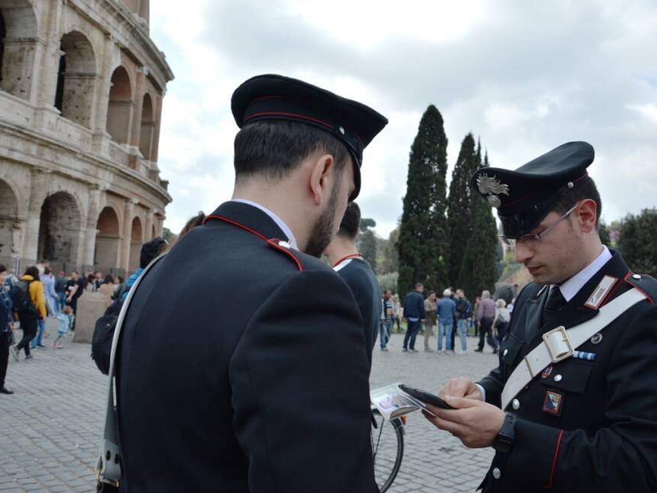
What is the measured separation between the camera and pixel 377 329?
3580 mm

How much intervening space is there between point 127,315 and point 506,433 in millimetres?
1226

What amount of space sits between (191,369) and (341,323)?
32 cm

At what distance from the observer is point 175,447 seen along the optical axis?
1.11 metres

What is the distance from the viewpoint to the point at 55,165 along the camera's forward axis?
21.2m

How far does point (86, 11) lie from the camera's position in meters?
22.5

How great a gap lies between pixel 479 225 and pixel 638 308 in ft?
111

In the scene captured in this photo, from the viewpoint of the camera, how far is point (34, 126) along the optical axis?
20322 millimetres

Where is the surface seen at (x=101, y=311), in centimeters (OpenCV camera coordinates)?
(-606, 172, 1452)

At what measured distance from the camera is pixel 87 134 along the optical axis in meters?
23.4

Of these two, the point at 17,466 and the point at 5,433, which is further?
the point at 5,433

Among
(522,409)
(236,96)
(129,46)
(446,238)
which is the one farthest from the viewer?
(446,238)

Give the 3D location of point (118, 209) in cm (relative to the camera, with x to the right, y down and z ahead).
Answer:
(-1014, -180, 2634)

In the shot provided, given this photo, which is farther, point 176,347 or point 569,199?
point 569,199

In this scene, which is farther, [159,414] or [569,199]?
[569,199]

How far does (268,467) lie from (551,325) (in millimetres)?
1431

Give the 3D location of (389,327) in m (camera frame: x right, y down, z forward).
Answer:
(2.08, 2.75, 18.44)

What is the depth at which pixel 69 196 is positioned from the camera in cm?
2296

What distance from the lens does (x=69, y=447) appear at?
590 cm

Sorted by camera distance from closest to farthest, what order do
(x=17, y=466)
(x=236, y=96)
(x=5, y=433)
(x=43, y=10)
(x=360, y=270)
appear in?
(x=236, y=96)
(x=360, y=270)
(x=17, y=466)
(x=5, y=433)
(x=43, y=10)

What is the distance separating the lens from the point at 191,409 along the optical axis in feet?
3.59

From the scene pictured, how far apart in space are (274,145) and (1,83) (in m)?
23.4

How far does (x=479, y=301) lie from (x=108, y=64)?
18975mm
